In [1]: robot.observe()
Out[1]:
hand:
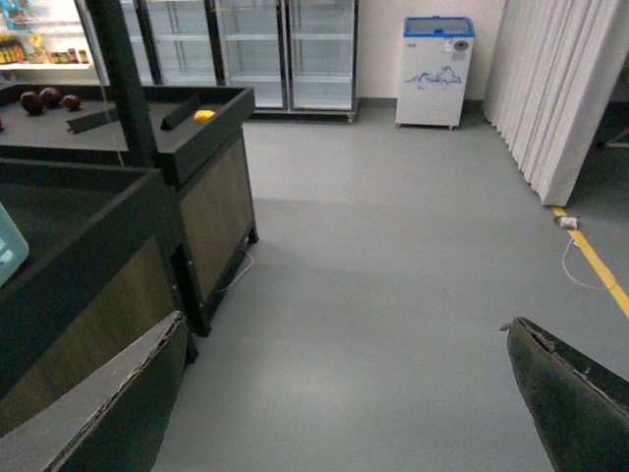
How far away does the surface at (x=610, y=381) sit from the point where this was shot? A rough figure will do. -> approx. 74mm
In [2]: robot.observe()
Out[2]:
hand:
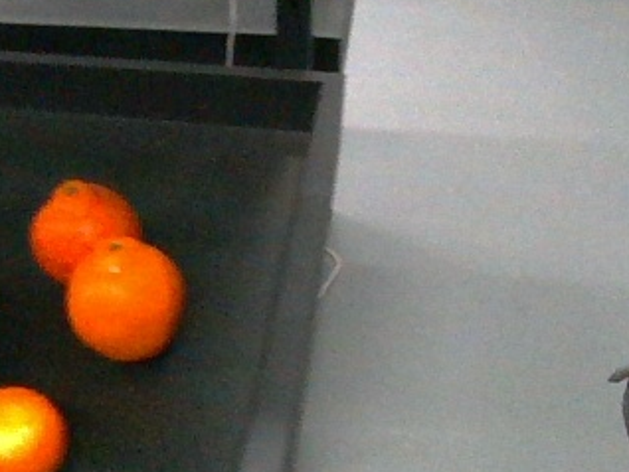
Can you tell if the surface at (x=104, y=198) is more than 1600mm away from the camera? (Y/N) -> N
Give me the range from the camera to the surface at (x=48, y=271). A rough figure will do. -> approx. 687mm
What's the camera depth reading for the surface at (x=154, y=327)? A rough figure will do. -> approx. 602mm
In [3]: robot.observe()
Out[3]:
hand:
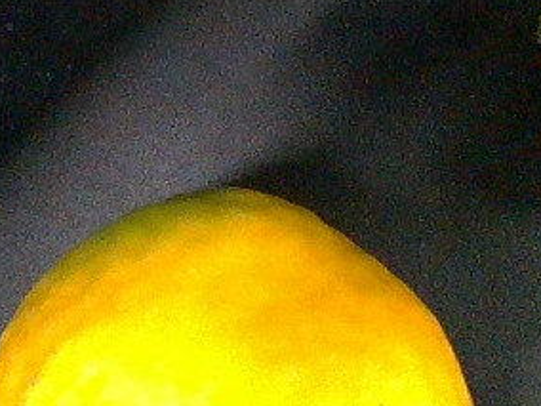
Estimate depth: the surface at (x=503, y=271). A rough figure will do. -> approx. 110mm
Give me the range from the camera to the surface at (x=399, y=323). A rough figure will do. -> approx. 69mm
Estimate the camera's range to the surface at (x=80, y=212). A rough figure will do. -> approx. 110mm
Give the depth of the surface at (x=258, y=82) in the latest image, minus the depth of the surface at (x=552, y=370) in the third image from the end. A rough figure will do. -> 26mm
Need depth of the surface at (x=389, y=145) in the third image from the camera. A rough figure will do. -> approx. 109mm
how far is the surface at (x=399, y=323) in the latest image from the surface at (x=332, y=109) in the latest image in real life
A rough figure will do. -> approx. 46mm
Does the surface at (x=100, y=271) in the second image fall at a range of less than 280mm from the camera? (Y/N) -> N
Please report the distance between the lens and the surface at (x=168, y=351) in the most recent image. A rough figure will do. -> approx. 61mm
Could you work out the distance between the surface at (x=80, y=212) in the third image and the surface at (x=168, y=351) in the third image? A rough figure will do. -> approx. 54mm
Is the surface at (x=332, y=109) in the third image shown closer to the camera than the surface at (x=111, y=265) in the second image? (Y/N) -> Y
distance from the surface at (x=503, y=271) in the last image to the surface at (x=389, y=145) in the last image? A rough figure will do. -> approx. 24mm
